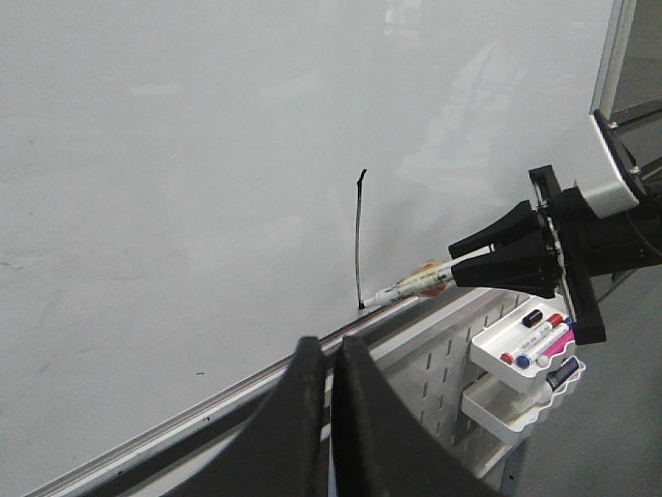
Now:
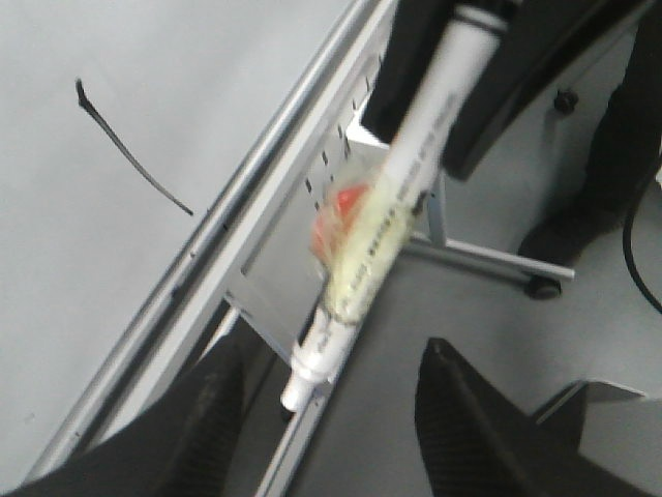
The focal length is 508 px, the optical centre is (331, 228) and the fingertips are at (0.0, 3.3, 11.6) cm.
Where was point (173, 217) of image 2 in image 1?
[351, 298]
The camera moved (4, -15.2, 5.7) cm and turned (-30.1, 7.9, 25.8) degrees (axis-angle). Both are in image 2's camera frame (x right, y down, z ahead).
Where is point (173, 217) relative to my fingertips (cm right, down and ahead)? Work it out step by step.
In image 1: (351, 298)
Lens distortion: small
Corrected for the turn = (351, 298) rotated by (30.1, -7.9, -25.8) degrees = (248, 29)
Disparity in y = 29 - 217 = -188 px
Pixels from centre = 29 - 228 = -199 px
Depth = (focal length · move down - pixels from centre · move ahead) / disparity = (508 · (-15.2) - (-199) · 5.7) / (-188) = (-7721.6 - (-1134.3)) / (-188) = -6587.3 / (-188) = 35.0 cm
Right of the camera = (x - centre x) · depth / focal length = (173 - 331) · 35.0 / 508 = -10.9 cm
Down from the camera = (y - centre y) · depth / focal length = (217 - 228) · 35.0 / 508 = -0.8 cm
From the fingertips = (right, down, depth) - fingertips = (-10.9, -0.8, 35.0) - (0.0, 3.3, 11.6) = (-10.9, -4.1, 23.4) cm
Between the fingers? no
